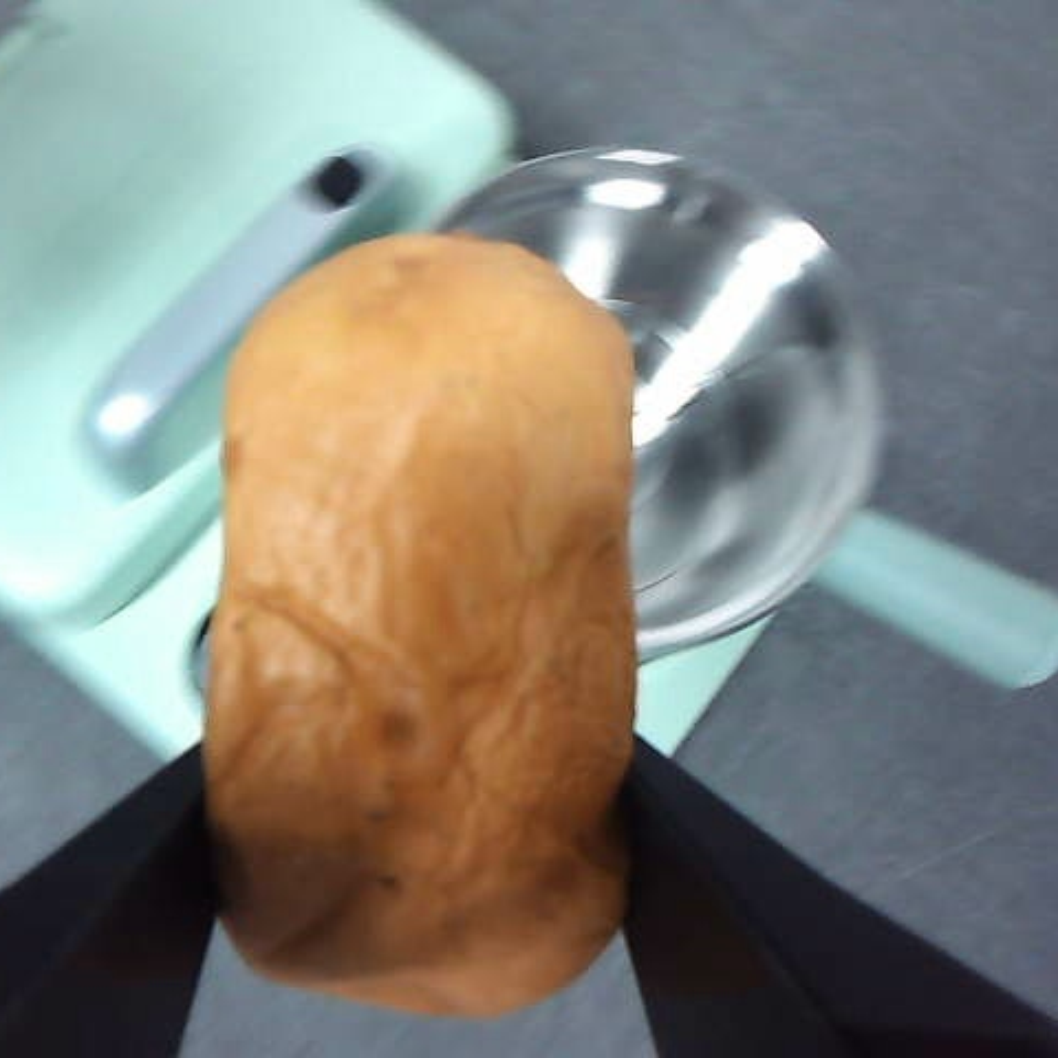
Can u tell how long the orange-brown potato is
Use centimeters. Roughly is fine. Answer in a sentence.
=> It measures roughly 8 cm.
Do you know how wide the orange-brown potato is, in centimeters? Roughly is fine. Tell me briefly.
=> 4 cm wide.
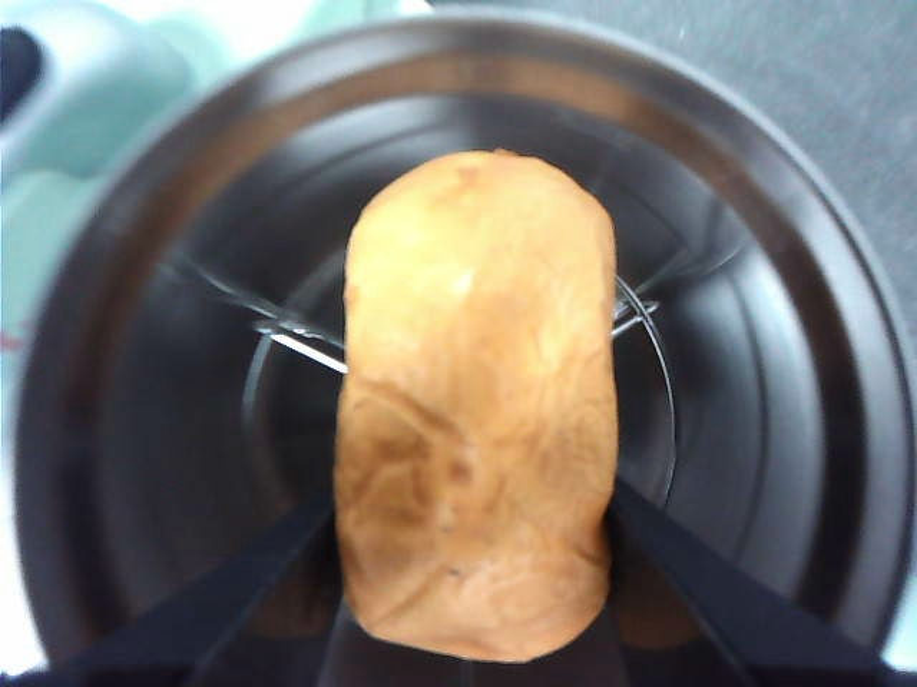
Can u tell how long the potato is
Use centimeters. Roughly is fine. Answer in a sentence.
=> It measures roughly 8 cm.
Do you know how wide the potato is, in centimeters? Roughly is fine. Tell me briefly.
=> 4 cm wide.
